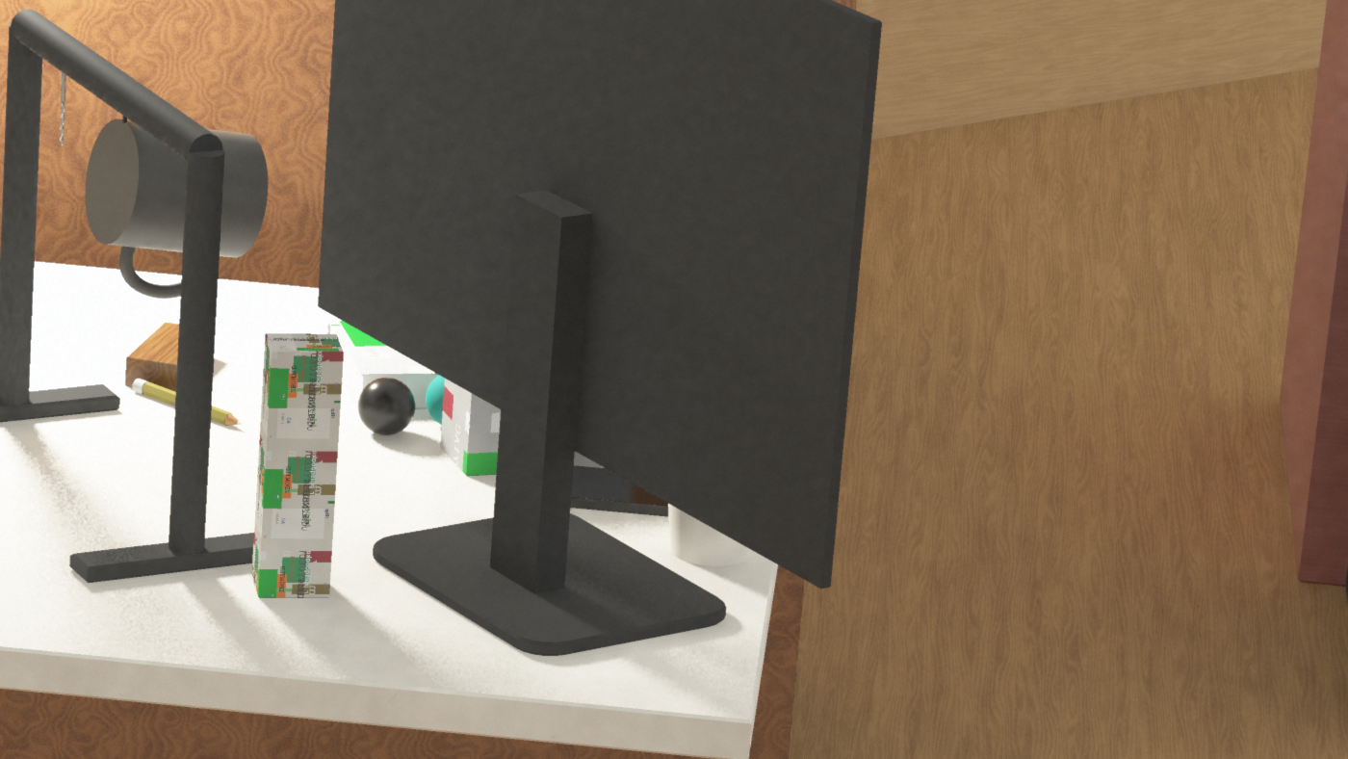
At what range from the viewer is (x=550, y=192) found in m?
3.721

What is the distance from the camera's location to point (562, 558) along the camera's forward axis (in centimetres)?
375.9

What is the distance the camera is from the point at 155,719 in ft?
15.258

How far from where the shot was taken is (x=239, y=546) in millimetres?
3791

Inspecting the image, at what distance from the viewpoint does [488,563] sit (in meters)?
3.801

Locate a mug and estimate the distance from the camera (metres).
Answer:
(155, 195), 3.787 metres

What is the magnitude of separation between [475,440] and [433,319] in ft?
0.500

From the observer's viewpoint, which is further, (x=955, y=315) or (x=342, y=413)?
(x=955, y=315)

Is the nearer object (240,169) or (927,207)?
(240,169)

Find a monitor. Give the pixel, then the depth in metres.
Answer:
[609,276], 3.676 metres

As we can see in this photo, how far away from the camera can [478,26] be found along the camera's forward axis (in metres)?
3.767

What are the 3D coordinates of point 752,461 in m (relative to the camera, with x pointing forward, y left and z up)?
(3.570, -0.051, -0.053)

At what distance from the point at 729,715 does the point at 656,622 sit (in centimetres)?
14.0

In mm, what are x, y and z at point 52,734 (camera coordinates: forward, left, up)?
(4662, 527, -301)

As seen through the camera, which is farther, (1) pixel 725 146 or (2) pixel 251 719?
(2) pixel 251 719

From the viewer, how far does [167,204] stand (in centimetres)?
379.3

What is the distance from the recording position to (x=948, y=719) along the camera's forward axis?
19.086ft

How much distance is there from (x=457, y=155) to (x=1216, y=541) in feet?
8.934

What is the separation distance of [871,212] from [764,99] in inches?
158.29
